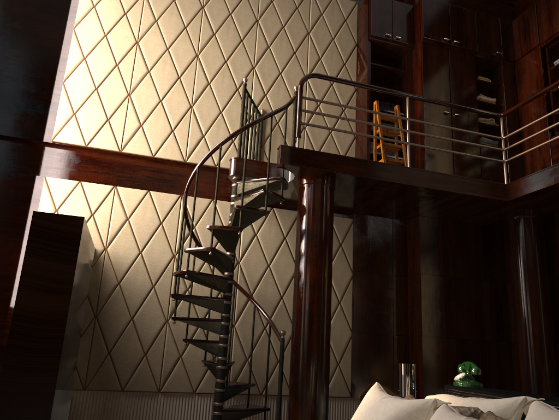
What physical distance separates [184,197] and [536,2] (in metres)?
5.03

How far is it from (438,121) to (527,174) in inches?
45.8

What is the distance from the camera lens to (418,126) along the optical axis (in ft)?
17.1

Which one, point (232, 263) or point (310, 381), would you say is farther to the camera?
point (232, 263)

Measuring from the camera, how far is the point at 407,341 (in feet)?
16.2

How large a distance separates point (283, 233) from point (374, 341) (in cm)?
141

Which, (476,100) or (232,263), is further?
(476,100)

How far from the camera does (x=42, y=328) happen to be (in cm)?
291

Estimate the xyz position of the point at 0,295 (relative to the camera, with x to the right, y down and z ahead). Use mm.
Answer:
(-2297, 700, 3989)

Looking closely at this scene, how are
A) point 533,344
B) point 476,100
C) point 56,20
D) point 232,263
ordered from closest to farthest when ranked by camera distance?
point 232,263, point 533,344, point 56,20, point 476,100

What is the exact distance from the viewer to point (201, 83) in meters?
4.95

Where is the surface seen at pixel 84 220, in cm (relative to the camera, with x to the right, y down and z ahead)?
(-128, 7, 319)

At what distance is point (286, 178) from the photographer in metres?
4.29

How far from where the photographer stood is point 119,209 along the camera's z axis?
4406mm

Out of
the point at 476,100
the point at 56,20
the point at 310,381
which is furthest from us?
the point at 476,100

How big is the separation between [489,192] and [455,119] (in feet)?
3.95

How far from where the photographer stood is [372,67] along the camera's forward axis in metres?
5.45

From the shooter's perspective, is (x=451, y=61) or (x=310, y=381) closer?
(x=310, y=381)

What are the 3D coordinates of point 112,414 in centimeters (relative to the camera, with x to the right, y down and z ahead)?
(-139, 169, 401)

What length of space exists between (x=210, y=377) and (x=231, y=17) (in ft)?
12.1

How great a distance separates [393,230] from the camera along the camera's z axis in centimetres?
520

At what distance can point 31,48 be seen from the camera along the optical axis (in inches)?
179

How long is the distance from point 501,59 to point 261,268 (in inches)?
148
